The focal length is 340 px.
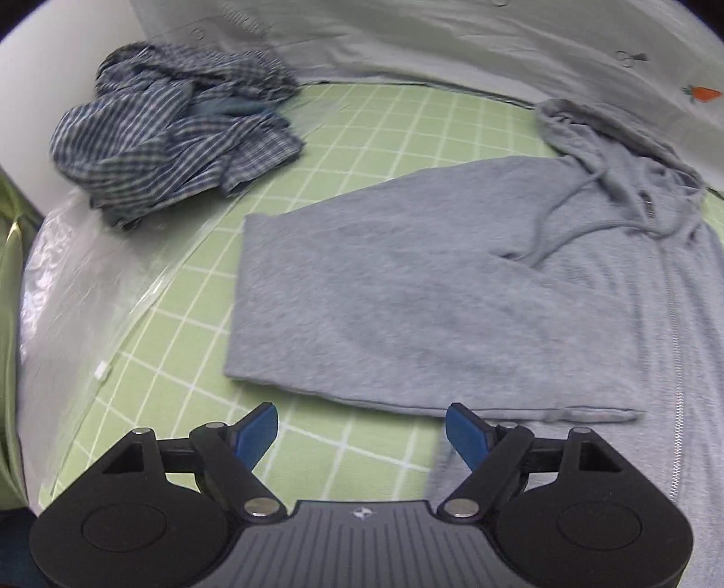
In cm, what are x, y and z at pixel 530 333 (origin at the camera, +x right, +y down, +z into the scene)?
(10.9, 0.1, 19.8)

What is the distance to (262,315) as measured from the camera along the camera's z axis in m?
0.21

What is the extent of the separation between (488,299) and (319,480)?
0.496 feet

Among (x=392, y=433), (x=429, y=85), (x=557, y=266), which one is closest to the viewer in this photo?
(x=392, y=433)

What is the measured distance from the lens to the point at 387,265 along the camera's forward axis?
235 mm

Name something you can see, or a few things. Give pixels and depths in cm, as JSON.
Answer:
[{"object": "crumpled plaid shirt", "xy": [177, 131], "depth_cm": 25.3}]

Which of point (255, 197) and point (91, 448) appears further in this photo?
point (255, 197)

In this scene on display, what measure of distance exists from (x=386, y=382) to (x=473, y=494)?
0.13 metres

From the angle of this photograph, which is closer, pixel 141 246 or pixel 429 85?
pixel 141 246

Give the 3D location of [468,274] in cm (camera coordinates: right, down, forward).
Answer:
(7.0, -3.7, 21.1)

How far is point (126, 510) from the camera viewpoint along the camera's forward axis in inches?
1.98

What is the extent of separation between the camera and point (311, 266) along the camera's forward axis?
9.77 inches

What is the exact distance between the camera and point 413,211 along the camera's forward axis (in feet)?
0.89

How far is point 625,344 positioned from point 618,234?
0.345 feet

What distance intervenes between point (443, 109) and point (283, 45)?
1.024 ft

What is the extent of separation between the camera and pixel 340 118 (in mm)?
361

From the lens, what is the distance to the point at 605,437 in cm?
16.4

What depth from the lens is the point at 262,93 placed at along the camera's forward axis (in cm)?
35.0
